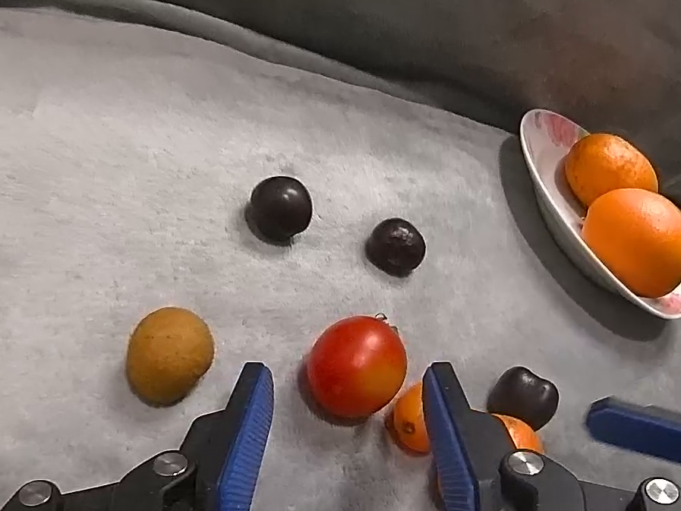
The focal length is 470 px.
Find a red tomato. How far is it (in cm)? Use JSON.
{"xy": [355, 361], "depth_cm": 13.3}
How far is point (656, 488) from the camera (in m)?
0.062
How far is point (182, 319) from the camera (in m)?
0.123
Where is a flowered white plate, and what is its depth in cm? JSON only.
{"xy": [545, 135], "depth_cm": 31.1}
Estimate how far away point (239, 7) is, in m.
0.235
